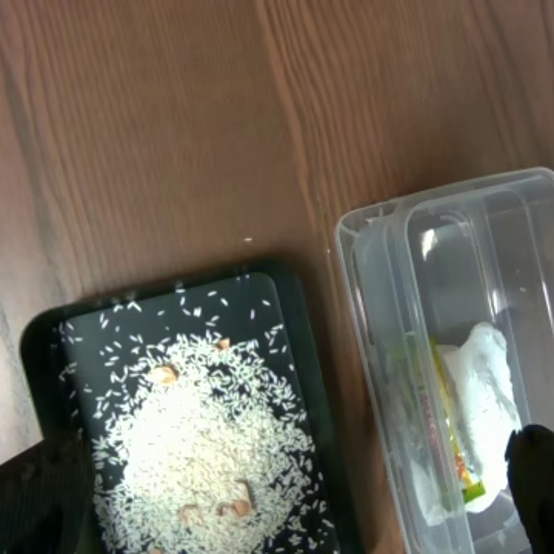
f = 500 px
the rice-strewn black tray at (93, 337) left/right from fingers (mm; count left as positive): 147
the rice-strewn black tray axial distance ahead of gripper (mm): 232
